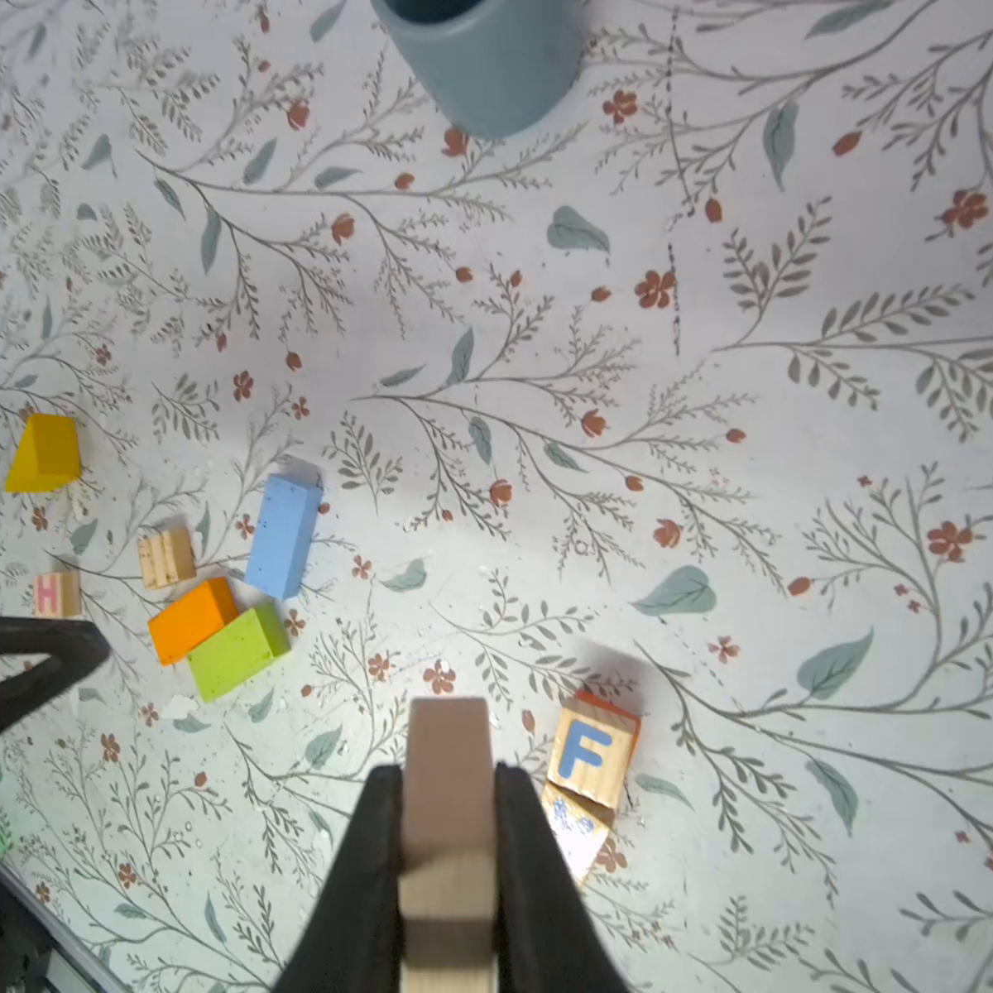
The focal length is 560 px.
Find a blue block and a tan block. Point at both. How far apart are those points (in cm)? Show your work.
Blue block: pixel (287, 515), depth ≈ 30.4 cm
Tan block: pixel (597, 732), depth ≈ 22.4 cm
Gap in the image plane ≈ 16.8 cm
Depth gap = 30.4 - 22.4 = 8.0 cm
Total distance = √(gap in the image plane² + depth gap²) = √(16.8² + 8.0²) = 18.6 cm
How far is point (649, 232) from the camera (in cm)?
24.7
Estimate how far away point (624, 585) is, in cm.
24.9
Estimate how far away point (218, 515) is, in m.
0.343
